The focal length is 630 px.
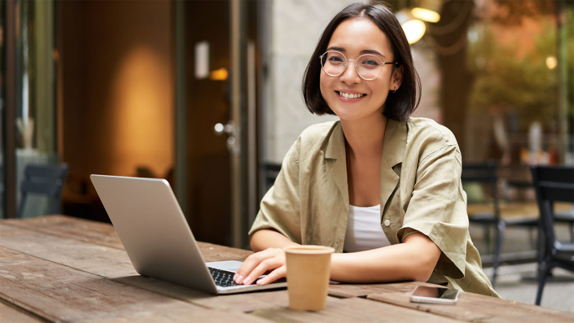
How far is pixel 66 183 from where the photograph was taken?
841cm

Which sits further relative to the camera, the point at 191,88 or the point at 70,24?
the point at 70,24

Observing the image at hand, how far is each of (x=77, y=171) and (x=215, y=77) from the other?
475cm

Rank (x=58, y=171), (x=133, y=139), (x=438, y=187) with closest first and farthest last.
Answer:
(x=438, y=187) < (x=58, y=171) < (x=133, y=139)

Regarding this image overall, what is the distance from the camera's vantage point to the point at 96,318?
0.93m

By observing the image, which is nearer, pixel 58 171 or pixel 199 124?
pixel 58 171

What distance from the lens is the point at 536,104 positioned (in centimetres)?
531

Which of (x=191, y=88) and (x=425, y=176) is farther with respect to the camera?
(x=191, y=88)

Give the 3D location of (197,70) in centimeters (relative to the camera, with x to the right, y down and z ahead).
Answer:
(-70, -71, 489)

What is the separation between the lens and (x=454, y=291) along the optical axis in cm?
107

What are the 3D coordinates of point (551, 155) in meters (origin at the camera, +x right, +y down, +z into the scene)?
(2.28, -0.05, 5.43)

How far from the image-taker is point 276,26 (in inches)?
169

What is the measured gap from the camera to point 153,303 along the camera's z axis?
1024 millimetres

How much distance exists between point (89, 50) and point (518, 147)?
601cm

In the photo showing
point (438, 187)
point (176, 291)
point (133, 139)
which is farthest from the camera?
point (133, 139)

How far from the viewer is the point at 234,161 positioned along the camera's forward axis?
4.44 m

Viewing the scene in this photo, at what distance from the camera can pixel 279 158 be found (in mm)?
4348

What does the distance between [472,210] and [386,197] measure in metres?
3.37

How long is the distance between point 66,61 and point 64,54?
0.11 metres

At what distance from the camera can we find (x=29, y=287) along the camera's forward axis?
46.2 inches

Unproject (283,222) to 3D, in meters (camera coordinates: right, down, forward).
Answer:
(-0.01, 0.16, 1.71)

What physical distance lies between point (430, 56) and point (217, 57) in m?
1.60

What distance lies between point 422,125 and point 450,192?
250mm
